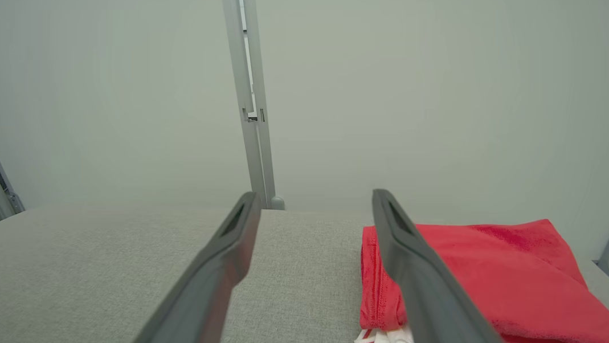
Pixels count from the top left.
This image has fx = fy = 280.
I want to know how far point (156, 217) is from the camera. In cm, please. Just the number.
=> 51.7
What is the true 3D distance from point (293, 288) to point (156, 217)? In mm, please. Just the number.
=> 326
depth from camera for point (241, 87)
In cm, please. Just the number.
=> 75.9
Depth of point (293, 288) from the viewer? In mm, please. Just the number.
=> 329
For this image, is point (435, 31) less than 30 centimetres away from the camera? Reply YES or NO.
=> NO.
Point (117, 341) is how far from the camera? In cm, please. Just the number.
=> 27.5
